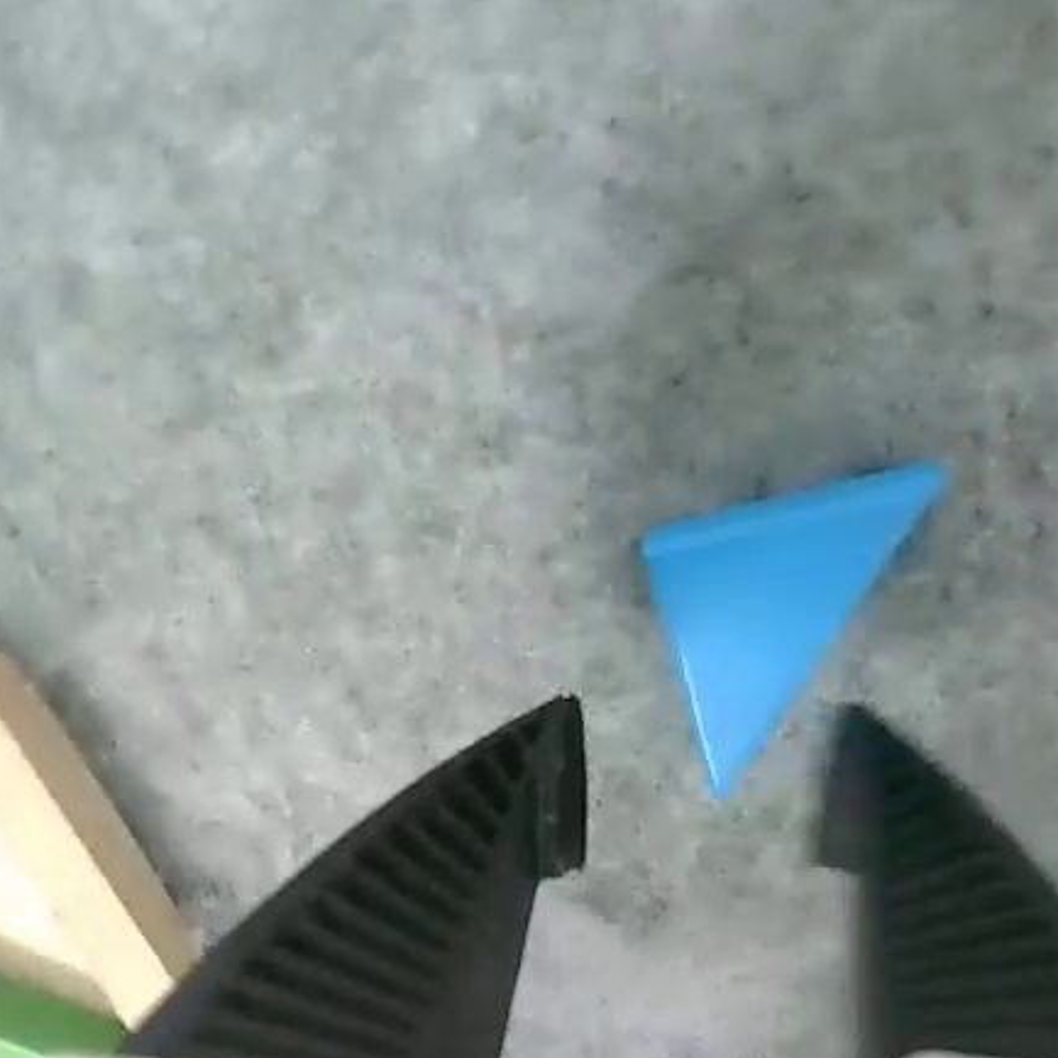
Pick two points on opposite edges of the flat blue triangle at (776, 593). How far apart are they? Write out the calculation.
Real span ~ 2.1 cm
Edges: (677, 523), (835, 635)
Span in the image = sqrt((835 - 677)**2 + (635 - 523)**2) = 194 px
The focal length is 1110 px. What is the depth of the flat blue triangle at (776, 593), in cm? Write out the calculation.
Depth = focal length * real span / span in the image = 1110 * 2.1 / 194 = 12.0 cm
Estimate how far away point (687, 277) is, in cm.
12.0
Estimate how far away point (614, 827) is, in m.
0.146
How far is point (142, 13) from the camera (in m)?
0.115
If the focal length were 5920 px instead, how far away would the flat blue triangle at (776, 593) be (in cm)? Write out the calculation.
Depth = focal length * real span / span in the image = 5920 * 2.1 / 194 = 64.1 cm
